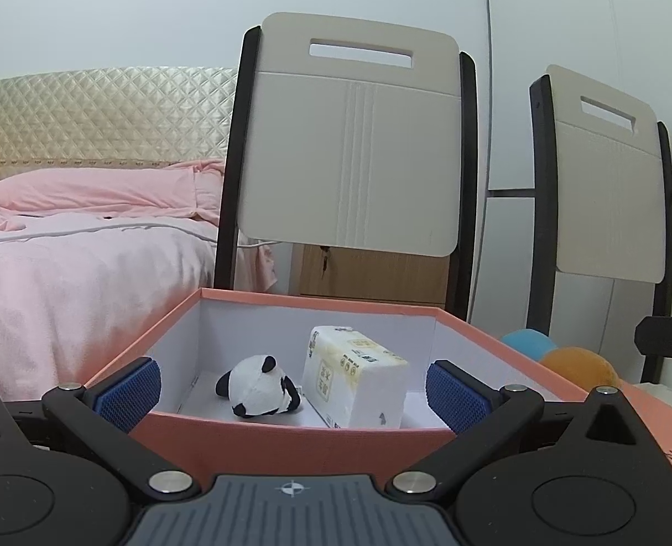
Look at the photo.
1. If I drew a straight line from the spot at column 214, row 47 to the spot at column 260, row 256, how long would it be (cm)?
77.6cm
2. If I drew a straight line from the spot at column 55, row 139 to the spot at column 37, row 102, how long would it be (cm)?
18.5cm
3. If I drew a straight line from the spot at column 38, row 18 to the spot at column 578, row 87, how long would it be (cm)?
184.8cm
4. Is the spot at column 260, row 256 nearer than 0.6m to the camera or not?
no
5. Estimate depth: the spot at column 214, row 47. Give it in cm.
125.5cm
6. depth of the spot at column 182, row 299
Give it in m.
0.425m
